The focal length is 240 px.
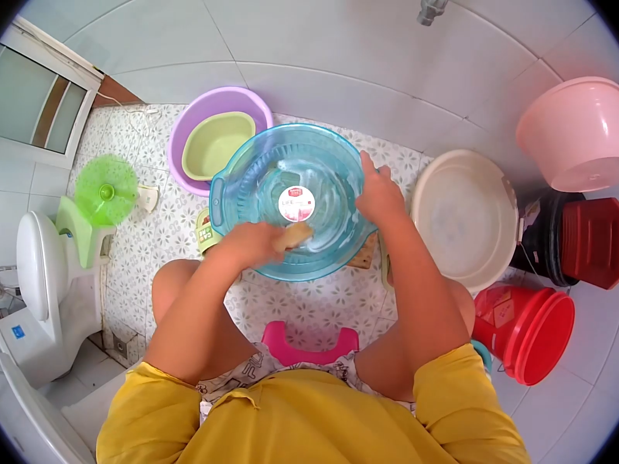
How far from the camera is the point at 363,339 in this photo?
788 millimetres

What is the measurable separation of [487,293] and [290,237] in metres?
0.82

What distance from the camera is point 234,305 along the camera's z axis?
0.79 m

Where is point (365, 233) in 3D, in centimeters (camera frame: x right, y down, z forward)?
(9.9, 0.4, 41.4)

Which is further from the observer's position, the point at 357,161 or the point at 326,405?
the point at 357,161

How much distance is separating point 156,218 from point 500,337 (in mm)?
1353

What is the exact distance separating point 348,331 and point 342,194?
486mm

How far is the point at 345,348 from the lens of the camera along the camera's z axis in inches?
26.10

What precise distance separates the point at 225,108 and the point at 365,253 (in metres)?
0.61

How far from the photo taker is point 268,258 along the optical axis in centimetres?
31.0

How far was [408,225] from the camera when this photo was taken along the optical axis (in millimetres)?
297

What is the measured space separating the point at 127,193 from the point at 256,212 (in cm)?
60.8

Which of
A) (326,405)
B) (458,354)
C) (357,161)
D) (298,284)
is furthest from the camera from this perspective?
(298,284)

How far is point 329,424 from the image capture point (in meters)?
0.19

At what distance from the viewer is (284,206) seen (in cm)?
52.3

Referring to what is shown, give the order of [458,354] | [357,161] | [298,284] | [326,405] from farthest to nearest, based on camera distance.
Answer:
[298,284] → [357,161] → [326,405] → [458,354]

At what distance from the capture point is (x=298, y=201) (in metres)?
0.52

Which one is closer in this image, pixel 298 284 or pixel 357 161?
pixel 357 161

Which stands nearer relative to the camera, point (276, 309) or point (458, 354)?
point (458, 354)

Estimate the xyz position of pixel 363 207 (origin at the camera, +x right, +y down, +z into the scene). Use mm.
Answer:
(79, -36, 343)

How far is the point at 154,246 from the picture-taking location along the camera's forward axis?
0.82 meters

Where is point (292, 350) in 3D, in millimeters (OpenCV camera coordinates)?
(-49, 337, 617)

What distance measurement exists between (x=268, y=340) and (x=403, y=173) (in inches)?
28.13
